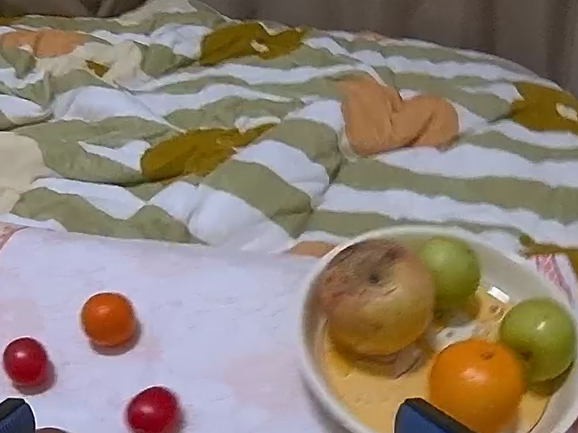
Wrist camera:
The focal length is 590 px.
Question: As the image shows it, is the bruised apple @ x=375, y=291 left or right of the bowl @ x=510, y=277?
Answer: left

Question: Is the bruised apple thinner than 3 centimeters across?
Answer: no

